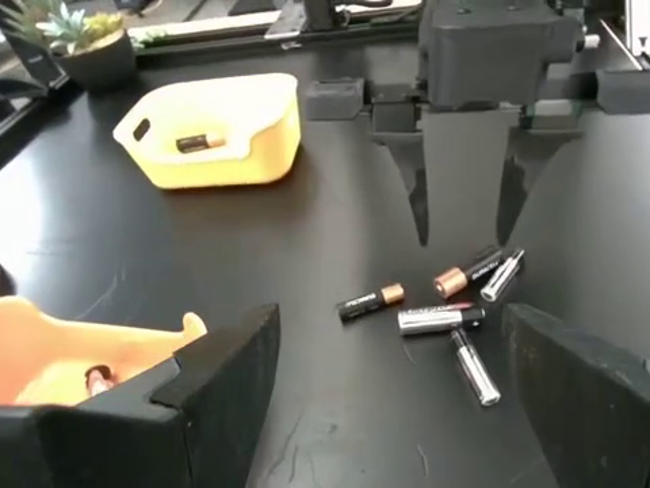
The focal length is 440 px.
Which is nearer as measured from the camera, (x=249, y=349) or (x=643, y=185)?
(x=249, y=349)

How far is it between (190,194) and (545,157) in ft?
1.04

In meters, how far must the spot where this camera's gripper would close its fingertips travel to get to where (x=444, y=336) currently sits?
0.17

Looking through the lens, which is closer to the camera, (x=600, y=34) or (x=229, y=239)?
(x=229, y=239)

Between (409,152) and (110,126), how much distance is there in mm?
474

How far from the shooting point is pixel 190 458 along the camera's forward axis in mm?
63

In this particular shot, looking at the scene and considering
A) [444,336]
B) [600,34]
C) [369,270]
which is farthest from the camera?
[600,34]

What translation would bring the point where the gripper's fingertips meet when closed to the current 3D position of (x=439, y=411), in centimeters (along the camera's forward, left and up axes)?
(12.2, -4.5, -6.9)

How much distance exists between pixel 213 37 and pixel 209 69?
0.10m

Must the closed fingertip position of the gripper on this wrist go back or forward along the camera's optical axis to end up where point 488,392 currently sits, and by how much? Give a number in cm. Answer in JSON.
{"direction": "forward", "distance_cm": 12.0}

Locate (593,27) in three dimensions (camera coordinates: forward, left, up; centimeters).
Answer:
(56.8, -36.2, 29.1)

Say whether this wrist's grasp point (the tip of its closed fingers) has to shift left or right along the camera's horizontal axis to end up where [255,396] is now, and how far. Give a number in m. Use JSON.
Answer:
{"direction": "left", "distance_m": 0.031}

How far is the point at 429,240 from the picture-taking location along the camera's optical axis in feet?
1.07

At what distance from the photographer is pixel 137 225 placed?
408 millimetres

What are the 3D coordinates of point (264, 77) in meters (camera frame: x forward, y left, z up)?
(0.461, 0.062, 0.172)

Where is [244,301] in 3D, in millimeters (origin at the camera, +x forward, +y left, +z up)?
(315, 57, -41)

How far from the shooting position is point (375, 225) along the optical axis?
1.152ft

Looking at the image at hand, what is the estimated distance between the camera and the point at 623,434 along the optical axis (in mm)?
61

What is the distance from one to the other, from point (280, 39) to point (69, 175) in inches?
14.48

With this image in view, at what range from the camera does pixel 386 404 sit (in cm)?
24.0

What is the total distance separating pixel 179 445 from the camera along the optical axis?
60 millimetres

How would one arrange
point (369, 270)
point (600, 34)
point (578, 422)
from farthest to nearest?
point (600, 34), point (369, 270), point (578, 422)

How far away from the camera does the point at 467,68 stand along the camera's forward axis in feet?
0.60

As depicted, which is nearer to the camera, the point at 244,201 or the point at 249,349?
the point at 249,349

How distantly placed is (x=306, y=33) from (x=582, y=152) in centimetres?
45.7

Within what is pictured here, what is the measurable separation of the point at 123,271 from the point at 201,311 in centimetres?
9.1

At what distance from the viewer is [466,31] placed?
174 millimetres
